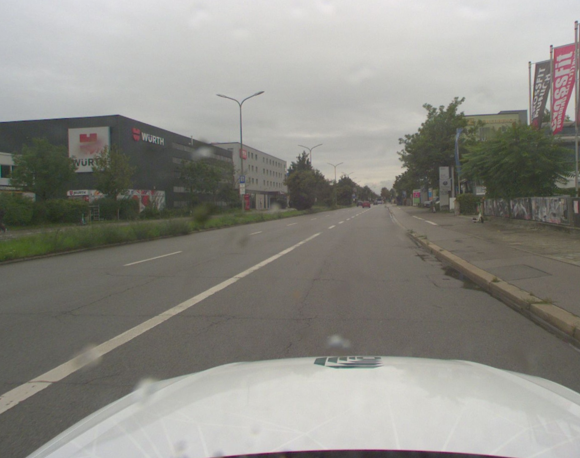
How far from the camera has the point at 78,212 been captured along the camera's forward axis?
39829 millimetres

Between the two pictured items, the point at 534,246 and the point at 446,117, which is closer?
the point at 534,246

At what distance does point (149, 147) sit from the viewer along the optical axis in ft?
189

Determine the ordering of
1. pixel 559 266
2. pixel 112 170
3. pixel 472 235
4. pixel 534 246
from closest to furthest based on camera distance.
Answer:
pixel 559 266 → pixel 534 246 → pixel 472 235 → pixel 112 170

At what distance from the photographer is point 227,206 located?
76071mm

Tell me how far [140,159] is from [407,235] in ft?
146

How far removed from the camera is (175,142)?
6428cm

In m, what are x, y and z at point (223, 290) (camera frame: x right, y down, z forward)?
(-1.21, 1.14, 8.16)

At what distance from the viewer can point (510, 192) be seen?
704 inches

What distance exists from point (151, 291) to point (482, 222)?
18.6 m

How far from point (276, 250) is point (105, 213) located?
34818mm

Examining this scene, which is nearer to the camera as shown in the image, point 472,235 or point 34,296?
point 34,296

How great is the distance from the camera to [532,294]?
20.0 ft

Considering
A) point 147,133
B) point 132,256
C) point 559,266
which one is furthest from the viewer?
point 147,133

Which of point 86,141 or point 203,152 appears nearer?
point 86,141

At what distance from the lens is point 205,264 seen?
1176 cm

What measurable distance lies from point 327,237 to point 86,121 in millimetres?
43248

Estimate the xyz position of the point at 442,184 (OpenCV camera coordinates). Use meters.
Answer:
(15.62, -4.48, 39.78)

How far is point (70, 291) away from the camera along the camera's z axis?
858 cm

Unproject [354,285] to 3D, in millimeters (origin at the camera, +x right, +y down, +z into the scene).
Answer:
(1329, 1116, 8186)

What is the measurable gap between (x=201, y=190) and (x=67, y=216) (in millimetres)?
25220

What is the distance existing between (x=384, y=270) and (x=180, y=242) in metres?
12.0

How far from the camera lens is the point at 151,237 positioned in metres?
18.6
